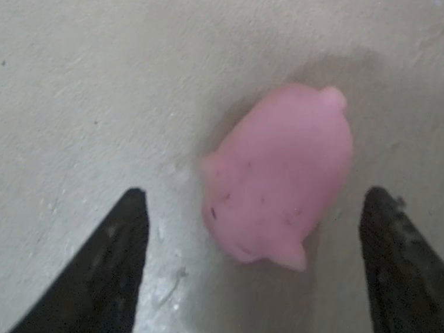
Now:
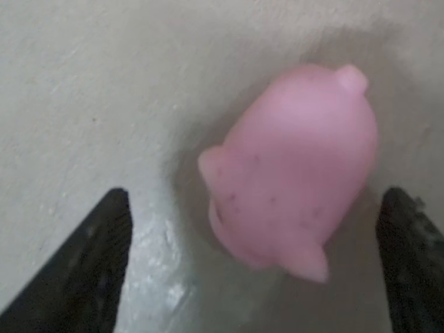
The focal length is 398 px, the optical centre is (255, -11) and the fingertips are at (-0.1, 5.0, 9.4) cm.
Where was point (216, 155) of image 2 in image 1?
[215, 159]
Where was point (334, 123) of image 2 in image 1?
[317, 136]
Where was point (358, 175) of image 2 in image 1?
[335, 182]
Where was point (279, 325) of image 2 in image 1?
[258, 313]
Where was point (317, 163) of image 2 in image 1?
[301, 170]
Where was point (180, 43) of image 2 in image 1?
[179, 57]
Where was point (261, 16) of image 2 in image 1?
[254, 37]
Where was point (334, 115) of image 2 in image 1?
[317, 129]
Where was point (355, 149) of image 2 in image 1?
[333, 159]
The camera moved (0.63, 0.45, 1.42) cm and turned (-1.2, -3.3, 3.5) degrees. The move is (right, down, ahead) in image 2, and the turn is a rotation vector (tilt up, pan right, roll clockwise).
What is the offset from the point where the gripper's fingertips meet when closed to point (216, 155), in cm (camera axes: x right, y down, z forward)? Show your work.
Same point in image 1: (215, 159)
Lens distortion: small
Corrected for the turn = (215, 159) rotated by (1.2, 3.3, -3.5) degrees = (248, 150)
Shift in x = 248 - 216 = 32 px
Pixels from centre = 248 - 255 = -7 px
Depth = (focal length * move right - pixels from centre * move ahead) / shift = (398 * 0.63 - (-7) * 1.42) / 32 = (250.74 - (-9.94)) / 32 = 260.68 / 32 = 8.1 cm
Right of the camera: about -0.8 cm
Down from the camera: about 3.2 cm
Offset = (right, down, depth) - fingertips = (-0.8, 3.2, 8.1) - (-0.1, 5.0, 9.4) = (-0.7, -1.8, -1.3) cm
Between the fingers? no
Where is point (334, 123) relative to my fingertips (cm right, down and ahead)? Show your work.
Same point in image 1: (317, 136)
Lens distortion: small, but non-square pixels can throw off triangulation
Depth: about 8.6 cm
Right of the camera: about 1.7 cm
Down from the camera: about 2.7 cm
Offset = (right, down, depth) - fingertips = (1.7, 2.7, 8.6) - (-0.1, 5.0, 9.4) = (1.8, -2.3, -0.8) cm
Between the fingers? no
